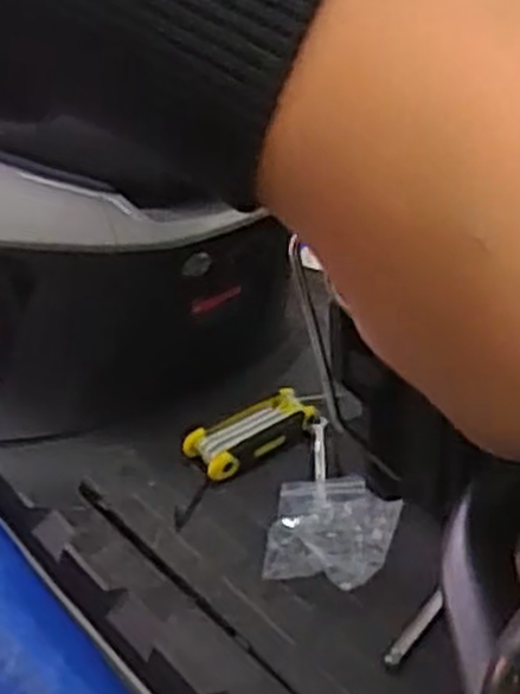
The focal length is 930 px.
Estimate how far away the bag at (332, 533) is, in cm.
64.7
